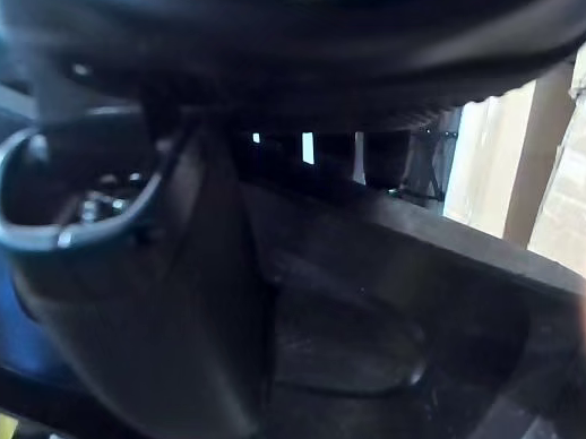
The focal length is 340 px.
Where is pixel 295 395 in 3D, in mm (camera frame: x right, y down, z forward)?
(1, 45, 89)

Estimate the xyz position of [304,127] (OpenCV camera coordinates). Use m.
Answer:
(0.002, -0.017, 0.064)

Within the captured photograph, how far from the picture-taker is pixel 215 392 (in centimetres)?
6.7

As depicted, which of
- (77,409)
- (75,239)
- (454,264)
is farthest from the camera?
(77,409)

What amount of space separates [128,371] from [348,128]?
0.059m

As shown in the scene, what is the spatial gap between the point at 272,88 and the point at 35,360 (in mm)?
111

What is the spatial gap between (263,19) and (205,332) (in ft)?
0.170

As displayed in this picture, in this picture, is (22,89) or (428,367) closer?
(22,89)

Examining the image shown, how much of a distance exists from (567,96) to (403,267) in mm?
403

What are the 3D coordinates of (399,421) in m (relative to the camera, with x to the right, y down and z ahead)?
(0.027, 0.052, 0.089)

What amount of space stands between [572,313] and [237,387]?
73 mm

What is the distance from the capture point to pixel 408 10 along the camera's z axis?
46 mm

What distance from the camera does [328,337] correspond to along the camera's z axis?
8.2 cm

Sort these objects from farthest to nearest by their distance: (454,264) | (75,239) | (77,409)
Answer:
(77,409) > (454,264) > (75,239)

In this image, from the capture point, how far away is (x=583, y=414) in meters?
0.081

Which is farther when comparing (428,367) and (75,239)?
(428,367)

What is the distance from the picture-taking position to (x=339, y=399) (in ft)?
0.289

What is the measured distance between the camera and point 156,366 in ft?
0.199

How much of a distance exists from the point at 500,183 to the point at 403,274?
407 mm

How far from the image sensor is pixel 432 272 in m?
0.074

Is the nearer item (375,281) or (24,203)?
(24,203)

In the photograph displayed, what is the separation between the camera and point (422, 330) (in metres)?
0.079

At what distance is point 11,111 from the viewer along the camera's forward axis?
61mm
